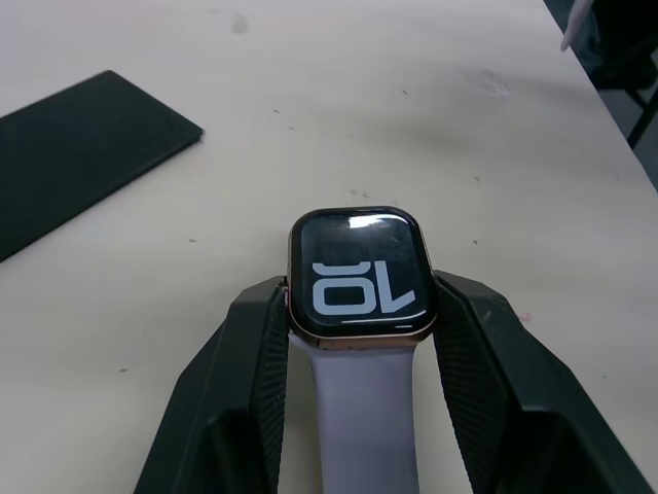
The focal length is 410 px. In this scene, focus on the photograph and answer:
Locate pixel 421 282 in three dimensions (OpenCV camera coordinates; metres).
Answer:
(0.022, 0.008, 0.093)

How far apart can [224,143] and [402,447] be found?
13.4 cm

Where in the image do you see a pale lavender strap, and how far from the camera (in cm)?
(365, 413), 8.8 cm

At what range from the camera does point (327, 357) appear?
90mm

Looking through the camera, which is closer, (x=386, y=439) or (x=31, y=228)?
(x=386, y=439)

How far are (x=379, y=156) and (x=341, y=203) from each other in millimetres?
35

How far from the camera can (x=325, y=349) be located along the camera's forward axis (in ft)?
0.296

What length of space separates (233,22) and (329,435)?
22.8 centimetres

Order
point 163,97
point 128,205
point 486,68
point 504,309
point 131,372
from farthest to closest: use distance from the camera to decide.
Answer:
1. point 486,68
2. point 163,97
3. point 128,205
4. point 131,372
5. point 504,309

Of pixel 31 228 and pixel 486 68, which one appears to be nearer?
pixel 31 228

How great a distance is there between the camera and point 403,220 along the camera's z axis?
0.347 feet

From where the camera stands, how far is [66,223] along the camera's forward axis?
13.7 cm

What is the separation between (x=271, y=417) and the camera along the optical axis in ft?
0.236

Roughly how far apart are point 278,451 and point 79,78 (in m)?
0.189

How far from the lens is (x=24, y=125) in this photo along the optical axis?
0.498 feet

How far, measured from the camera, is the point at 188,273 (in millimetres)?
132

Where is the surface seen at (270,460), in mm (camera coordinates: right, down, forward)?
(-10, 37, 70)

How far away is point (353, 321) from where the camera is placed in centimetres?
8.8
